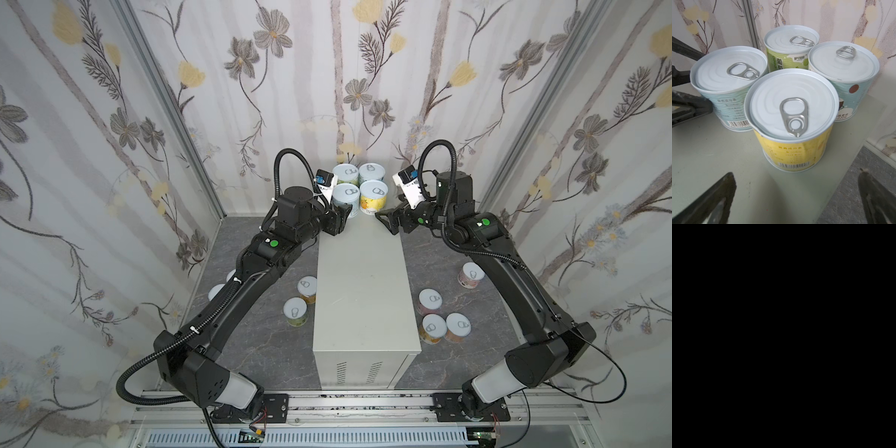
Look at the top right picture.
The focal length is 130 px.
- Check the distance from my fingertips to the yellow can at (793, 108). Measure in mm.
- 50 mm.
